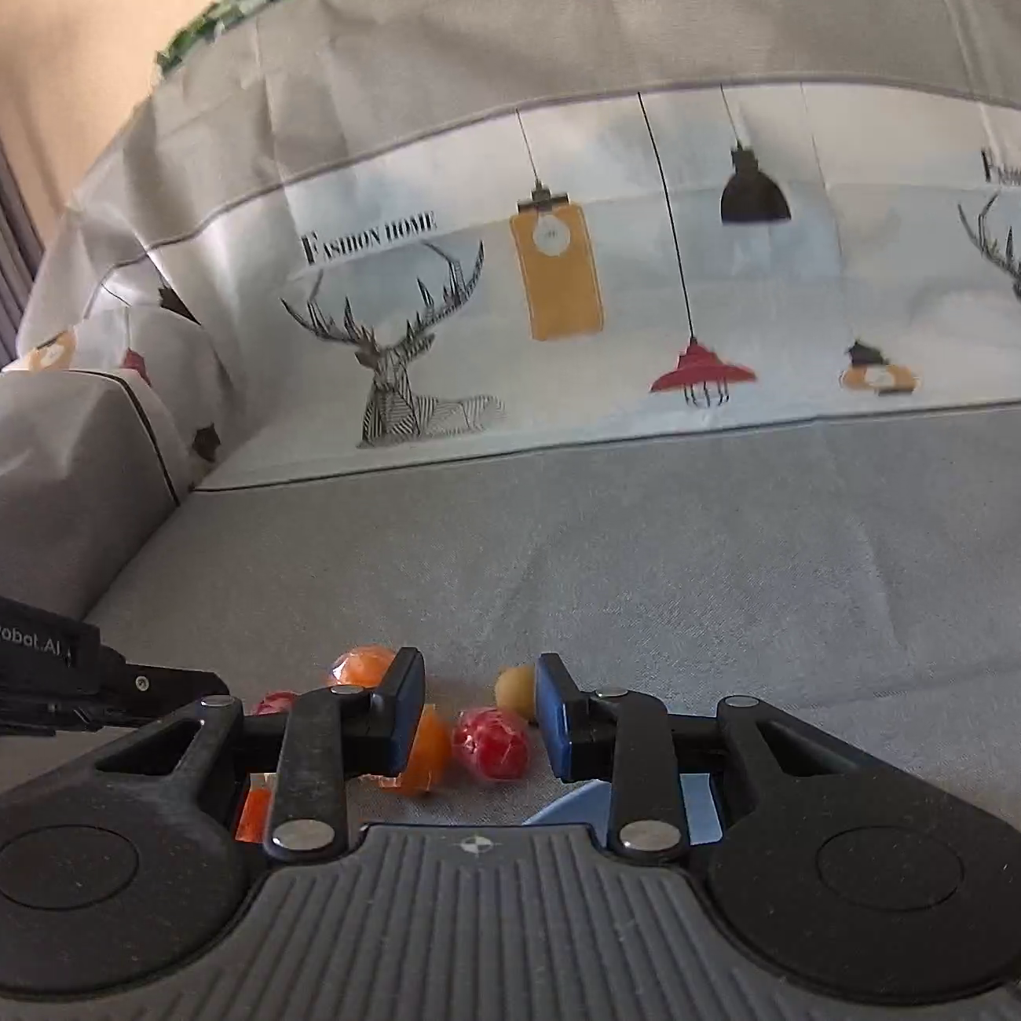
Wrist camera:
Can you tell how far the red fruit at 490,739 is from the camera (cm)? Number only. 22.0
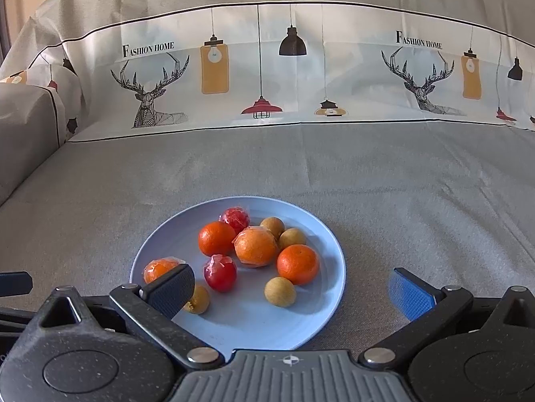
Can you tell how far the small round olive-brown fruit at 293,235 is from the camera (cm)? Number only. 29.4
